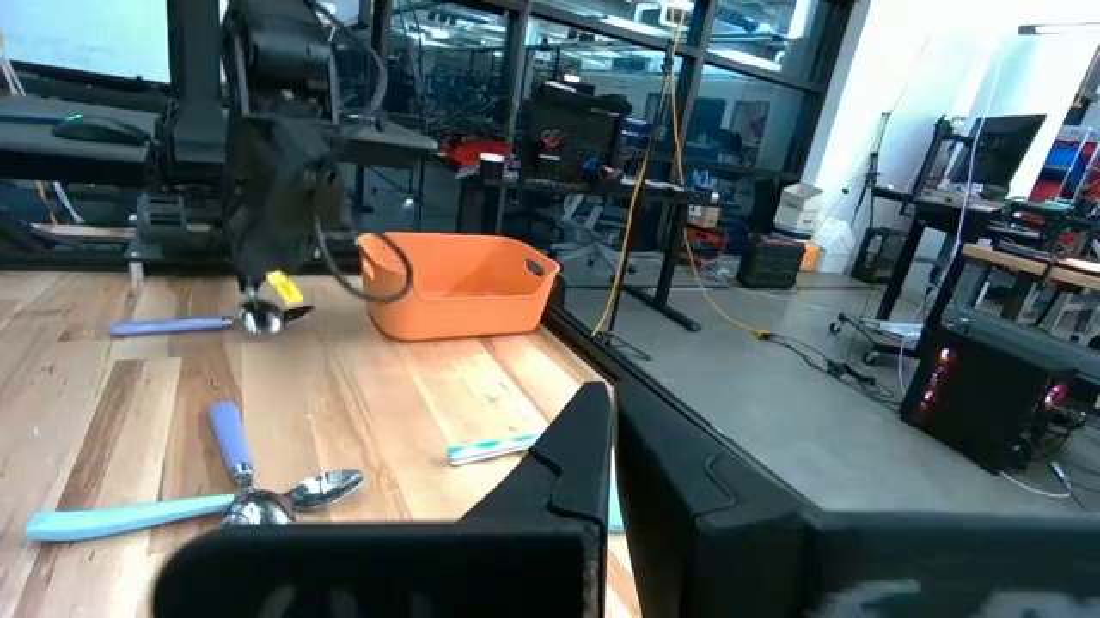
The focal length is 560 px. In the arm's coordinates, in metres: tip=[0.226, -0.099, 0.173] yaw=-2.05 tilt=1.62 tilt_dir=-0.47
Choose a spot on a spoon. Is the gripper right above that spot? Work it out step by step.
Spoon: pixel (97, 522)
Going straight down, the gripper lands: below the image
Offset right in the image ≈ -0.219 m
Offset up in the image ≈ 0.136 m
Image right, in the arm's axes = (cos(yaw), sin(yaw)) = (cos(-2.05), sin(-2.05)) = (-0.461, -0.887)
Image up, in the arm's axes = (-sin(yaw), cos(yaw)) = (0.887, -0.461)
Move = offset right × image right + offset up × image up = -0.219 × (-0.461, -0.887) + 0.136 × (0.887, -0.461) = (0.222, 0.132) m
New position = tip + move = (0.226, -0.099) + (0.222, 0.132) = (0.448, 0.033) m
Length of the move = √(0.222² + 0.132²) = 0.258 m
Lined up (within 0.02 m)? 0.258 ≥ 0.02, so no
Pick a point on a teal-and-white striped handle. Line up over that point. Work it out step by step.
Teal-and-white striped handle: pixel (464, 454)
Going straight down, the gripper lands: below the image
Offset right in the image ≈ -0.049 m
Offset up in the image ≈ 0.245 m
Image right, in the arm's axes = (cos(yaw), sin(yaw)) = (cos(-2.05), sin(-2.05)) = (-0.461, -0.887)
Image up, in the arm's axes = (-sin(yaw), cos(yaw)) = (0.887, -0.461)
Move = offset right × image right + offset up × image up = -0.049 × (-0.461, -0.887) + 0.245 × (0.887, -0.461) = (0.240, -0.069) m
New position = tip + move = (0.226, -0.099) + (0.240, -0.069) = (0.466, -0.168) m
Length of the move = √(0.240² + (-0.069)²) = 0.250 m
Lined up to begin with (within 0.02 m)? 0.250 ≥ 0.02, so no
